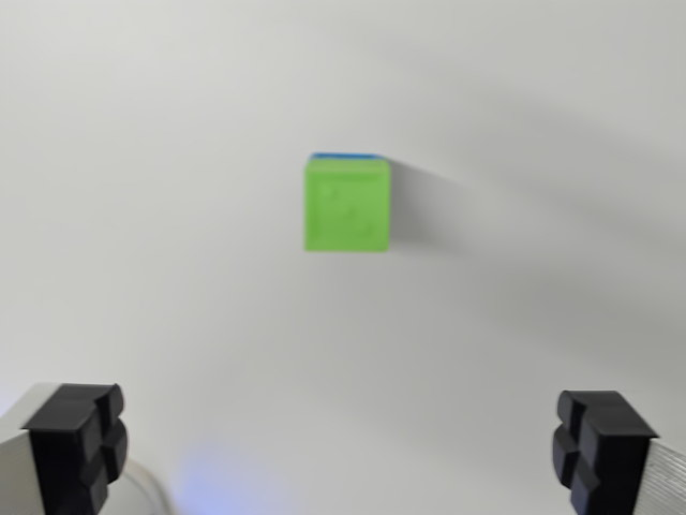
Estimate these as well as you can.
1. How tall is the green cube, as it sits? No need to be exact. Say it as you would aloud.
One hundred three millimetres
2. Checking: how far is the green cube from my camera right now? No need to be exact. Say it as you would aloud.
Three hundred thirty-six millimetres
